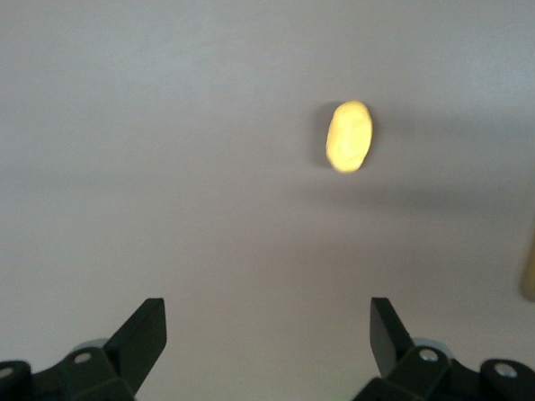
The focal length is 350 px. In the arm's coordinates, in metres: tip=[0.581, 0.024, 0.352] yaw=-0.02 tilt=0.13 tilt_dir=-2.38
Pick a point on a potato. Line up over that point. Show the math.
Potato: at (350, 137)
Spot straight below the gripper: (304, 188)
Error right in the image: about 0.061 m
Error up in the image: about 0.075 m
Image right, in the arm's axes = (cos(yaw), sin(yaw)) = (cos(-0.02), sin(-0.02)) = (1.000, -0.020)
Image up, in the arm's axes = (-sin(yaw), cos(yaw)) = (0.020, 1.000)
Move = error right * image right + error up * image up = 0.061 * (1.000, -0.020) + 0.075 * (0.020, 1.000) = (0.062, 0.074) m
New position = tip + move = (0.581, 0.024) + (0.062, 0.074) = (0.643, 0.098) m
Length of the move = sqrt(0.062^2 + 0.074^2) = 0.097 m
Lined up before the move (within 0.02 m)? 0.097 >= 0.02, so no
